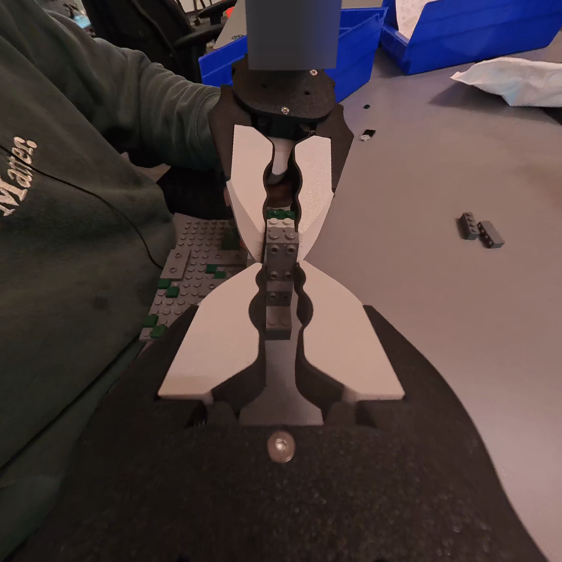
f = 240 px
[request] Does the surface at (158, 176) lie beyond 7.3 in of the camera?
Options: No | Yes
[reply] Yes
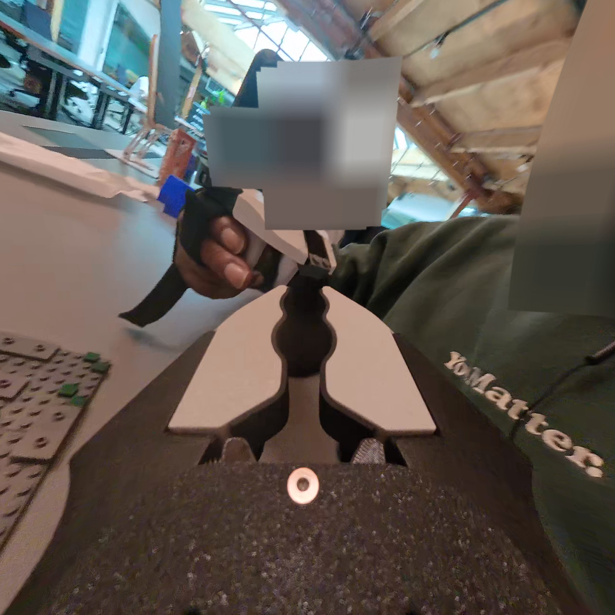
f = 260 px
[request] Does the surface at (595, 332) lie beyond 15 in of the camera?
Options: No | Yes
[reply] No
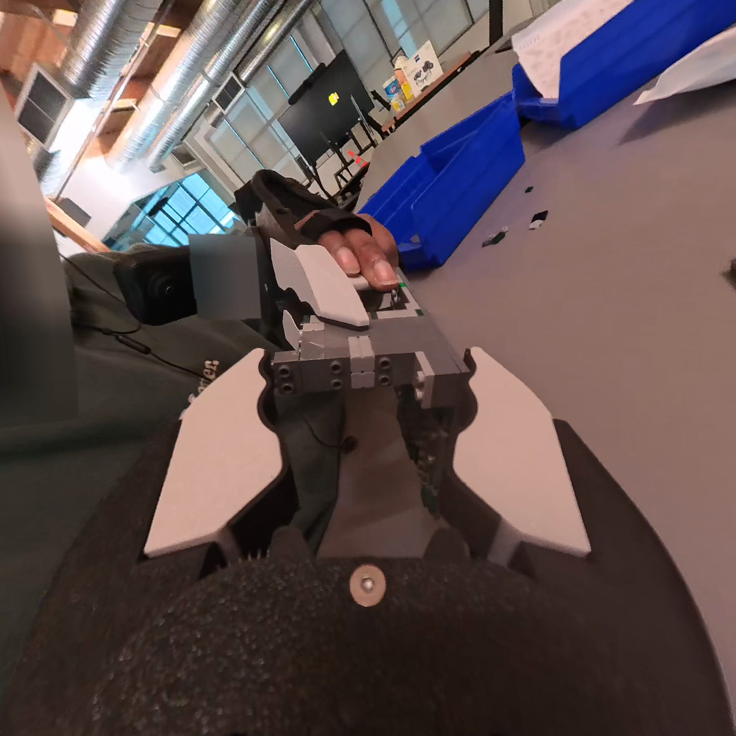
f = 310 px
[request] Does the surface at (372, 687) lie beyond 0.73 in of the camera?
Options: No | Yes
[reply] Yes
